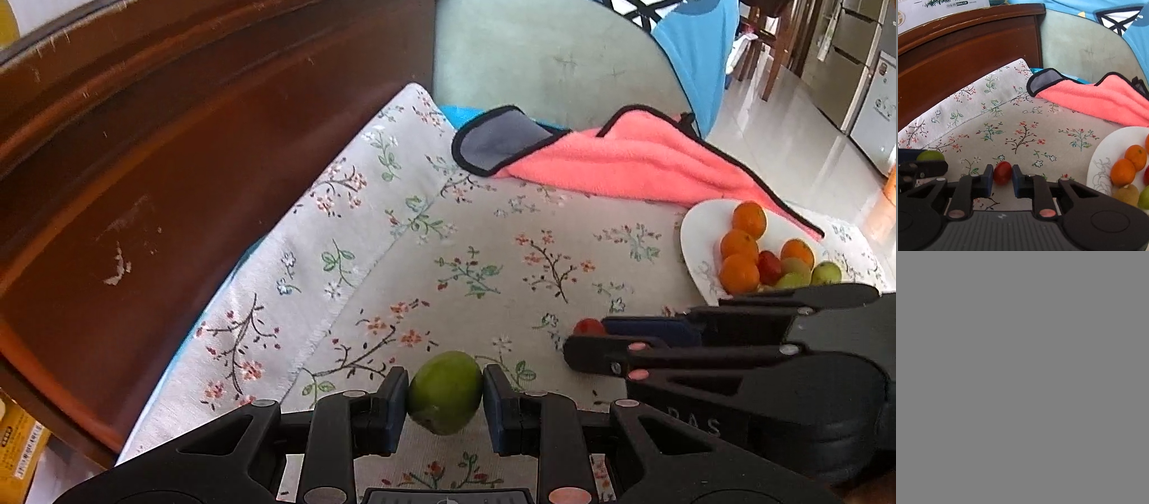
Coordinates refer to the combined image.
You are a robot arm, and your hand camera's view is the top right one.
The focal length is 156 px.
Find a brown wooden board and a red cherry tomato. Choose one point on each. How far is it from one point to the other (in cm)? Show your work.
Brown wooden board: pixel (931, 71), depth: about 23.9 cm
Red cherry tomato: pixel (1003, 175), depth: about 16.0 cm
Gap in the image plane: about 19.8 cm
Depth gap = 23.9 - 16.0 = 7.9 cm
Straight-line distance = sqrt(gap in the image plane^2 + depth gap^2) = sqrt(19.8^2 + 7.9^2) = 21.3 cm
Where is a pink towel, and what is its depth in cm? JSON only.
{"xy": [1097, 98], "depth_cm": 21.0}
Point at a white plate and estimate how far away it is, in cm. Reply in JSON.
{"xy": [1097, 168], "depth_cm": 14.1}
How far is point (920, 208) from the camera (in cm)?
5.5
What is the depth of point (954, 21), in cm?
20.2
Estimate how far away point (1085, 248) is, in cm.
3.4
